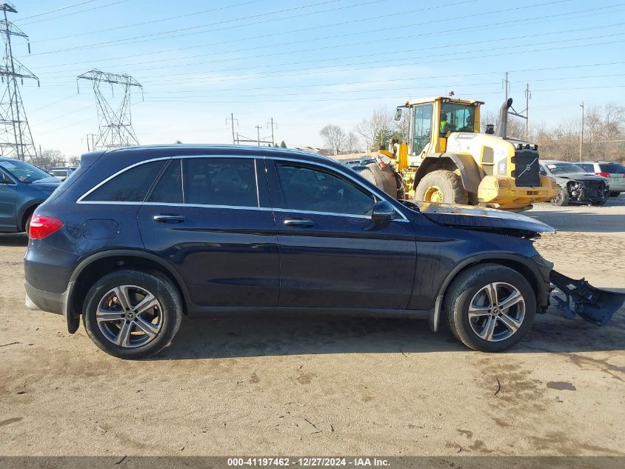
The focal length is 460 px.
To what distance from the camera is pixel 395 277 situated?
3.96 metres

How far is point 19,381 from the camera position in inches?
139

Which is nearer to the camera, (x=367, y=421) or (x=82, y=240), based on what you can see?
(x=367, y=421)

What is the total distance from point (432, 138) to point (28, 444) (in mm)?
10849

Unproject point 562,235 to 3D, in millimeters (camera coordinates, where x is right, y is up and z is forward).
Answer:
(5875, -17, 10747)

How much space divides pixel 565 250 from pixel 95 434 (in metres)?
8.66

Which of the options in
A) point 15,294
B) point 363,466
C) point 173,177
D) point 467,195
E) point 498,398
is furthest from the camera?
point 467,195

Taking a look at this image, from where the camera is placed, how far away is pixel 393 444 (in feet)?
9.09

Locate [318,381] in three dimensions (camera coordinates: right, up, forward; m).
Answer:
(0.04, -1.14, 3.54)

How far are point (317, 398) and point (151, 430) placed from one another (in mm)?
1127

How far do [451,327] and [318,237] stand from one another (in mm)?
1451

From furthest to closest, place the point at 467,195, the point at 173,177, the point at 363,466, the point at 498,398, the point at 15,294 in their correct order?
the point at 467,195
the point at 15,294
the point at 173,177
the point at 498,398
the point at 363,466

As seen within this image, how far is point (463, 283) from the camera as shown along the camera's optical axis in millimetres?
3989

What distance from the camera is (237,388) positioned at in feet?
11.3

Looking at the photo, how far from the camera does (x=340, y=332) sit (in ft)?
14.9

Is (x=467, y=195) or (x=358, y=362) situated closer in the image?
(x=358, y=362)

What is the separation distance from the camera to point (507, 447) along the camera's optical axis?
276 cm

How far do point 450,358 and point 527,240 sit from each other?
1.29m

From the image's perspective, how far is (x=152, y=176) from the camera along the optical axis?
391cm

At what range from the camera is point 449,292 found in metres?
4.06

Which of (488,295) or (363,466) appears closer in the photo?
(363,466)

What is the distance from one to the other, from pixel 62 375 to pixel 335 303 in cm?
228

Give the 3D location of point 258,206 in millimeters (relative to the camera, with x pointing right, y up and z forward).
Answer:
(-464, 240, 3896)
